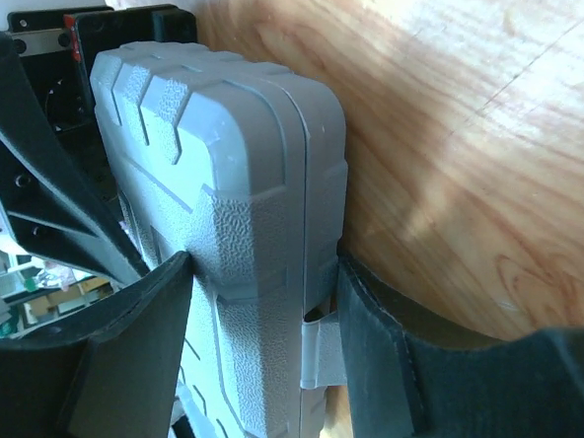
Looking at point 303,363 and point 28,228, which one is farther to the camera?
point 28,228

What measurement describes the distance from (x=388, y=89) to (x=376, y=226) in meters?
0.045

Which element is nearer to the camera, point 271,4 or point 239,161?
point 239,161

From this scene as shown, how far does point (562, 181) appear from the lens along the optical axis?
0.258 ft

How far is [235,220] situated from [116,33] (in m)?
0.129

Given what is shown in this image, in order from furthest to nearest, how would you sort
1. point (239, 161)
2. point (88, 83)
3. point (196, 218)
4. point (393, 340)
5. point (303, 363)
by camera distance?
point (88, 83) → point (303, 363) → point (196, 218) → point (239, 161) → point (393, 340)

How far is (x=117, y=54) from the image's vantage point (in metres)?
0.151

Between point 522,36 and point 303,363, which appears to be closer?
point 522,36

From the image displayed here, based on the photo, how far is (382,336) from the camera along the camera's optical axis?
0.260 ft

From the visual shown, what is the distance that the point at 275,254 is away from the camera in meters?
0.120

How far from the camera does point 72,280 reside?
3.092ft

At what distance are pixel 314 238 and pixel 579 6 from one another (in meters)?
0.086

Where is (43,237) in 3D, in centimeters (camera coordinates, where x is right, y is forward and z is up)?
(-12.6, 18.9, -0.9)

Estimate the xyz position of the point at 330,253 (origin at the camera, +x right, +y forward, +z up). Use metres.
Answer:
(0.014, 0.137, -0.012)

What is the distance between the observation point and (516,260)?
92 millimetres

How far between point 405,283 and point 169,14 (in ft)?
0.558

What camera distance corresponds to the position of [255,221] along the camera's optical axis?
11.0 centimetres

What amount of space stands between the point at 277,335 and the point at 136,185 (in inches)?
3.47

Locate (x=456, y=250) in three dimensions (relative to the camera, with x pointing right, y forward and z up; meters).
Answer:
(0.045, 0.106, -0.008)

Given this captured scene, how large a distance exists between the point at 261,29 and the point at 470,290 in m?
0.123

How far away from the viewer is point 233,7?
16.6cm

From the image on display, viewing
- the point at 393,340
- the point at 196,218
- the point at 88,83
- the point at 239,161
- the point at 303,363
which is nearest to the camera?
the point at 393,340

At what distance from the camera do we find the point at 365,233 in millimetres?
137
